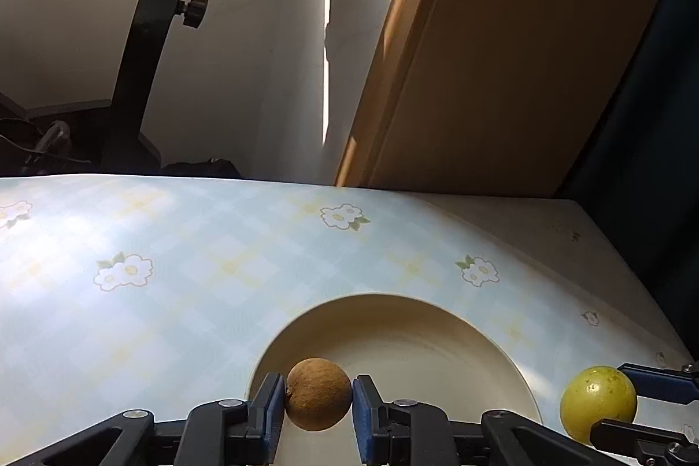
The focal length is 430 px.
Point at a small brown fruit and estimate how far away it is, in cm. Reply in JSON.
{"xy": [318, 395], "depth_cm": 14.3}
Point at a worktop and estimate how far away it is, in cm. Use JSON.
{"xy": [104, 307], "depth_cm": 27.4}
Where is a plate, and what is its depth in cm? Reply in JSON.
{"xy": [417, 330], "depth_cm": 30.5}
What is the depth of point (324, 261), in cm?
35.2
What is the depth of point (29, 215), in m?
0.313
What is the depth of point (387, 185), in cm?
47.9
